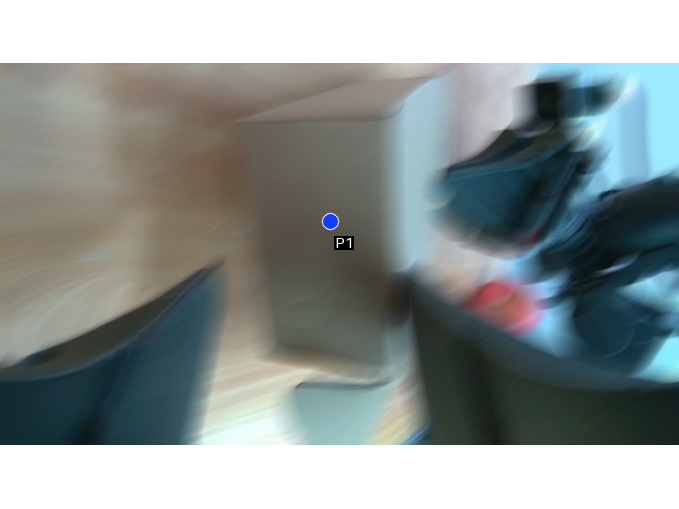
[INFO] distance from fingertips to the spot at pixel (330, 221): 2.8 centimeters
